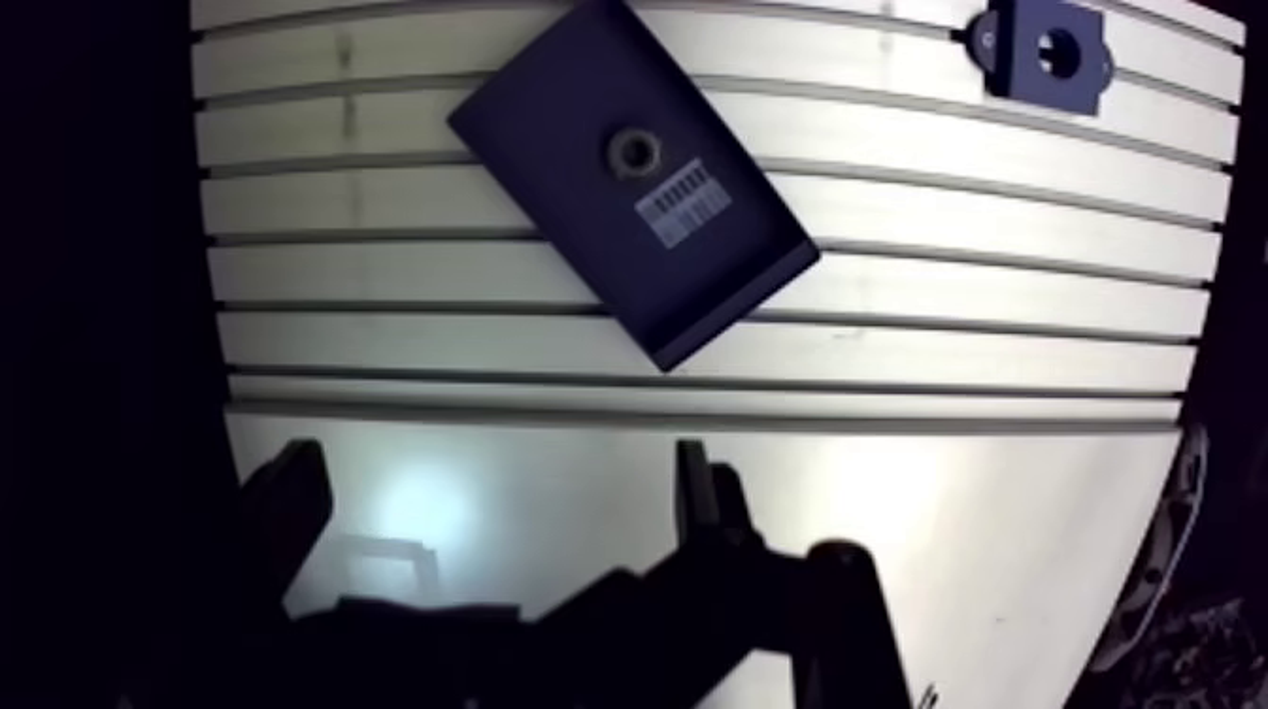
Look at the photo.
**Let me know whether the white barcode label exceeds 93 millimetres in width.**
Nope.

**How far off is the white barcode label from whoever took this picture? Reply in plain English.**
About 441 millimetres.

